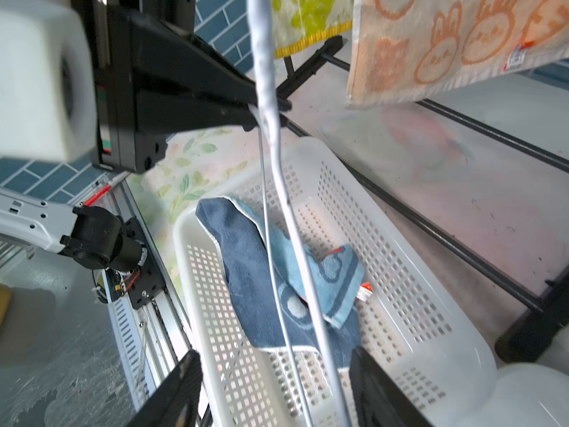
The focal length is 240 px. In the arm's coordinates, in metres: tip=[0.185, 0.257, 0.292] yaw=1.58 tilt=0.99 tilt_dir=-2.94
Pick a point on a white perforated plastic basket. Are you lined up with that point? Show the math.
White perforated plastic basket: at (420, 338)
Where the gripper would land if lowered straight down: (327, 362)
Gap right in the picture ≈ 0.115 m
Gap up in the picture ≈ 0.023 m
Picture right, in the arm's axes = (cos(yaw), sin(yaw)) = (cos(1.58), sin(1.58)) = (-0.009, 1.000)
Picture up, in the arm's axes = (-sin(yaw), cos(yaw)) = (-1.000, -0.009)
Move = gap right · picture right + gap up · picture up = 0.115 · (-0.009, 1.000) + 0.023 · (-1.000, -0.009) = (-0.024, 0.115) m
Goal = tip + move = (0.185, 0.257) + (-0.024, 0.115) = (0.161, 0.372) m
Length of the move = √((-0.024)² + 0.115²) = 0.117 m
Lined up (within 0.02 m)? 0.117 ≥ 0.02, so no
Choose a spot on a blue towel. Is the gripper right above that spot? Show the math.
Blue towel: at (233, 228)
Where the gripper would land if lowered straight down: (327, 362)
Gap right in the picture ≈ -0.110 m
Gap up in the picture ≈ 0.158 m
Picture right, in the arm's axes = (cos(yaw), sin(yaw)) = (cos(1.58), sin(1.58)) = (-0.009, 1.000)
Picture up, in the arm's axes = (-sin(yaw), cos(yaw)) = (-1.000, -0.009)
Move = gap right · picture right + gap up · picture up = -0.110 · (-0.009, 1.000) + 0.158 · (-1.000, -0.009) = (-0.157, -0.111) m
Goal = tip + move = (0.185, 0.257) + (-0.157, -0.111) = (0.028, 0.146) m
Length of the move = √((-0.157)² + (-0.111)²) = 0.192 m
Lined up (within 0.02 m)? 0.192 ≥ 0.02, so no
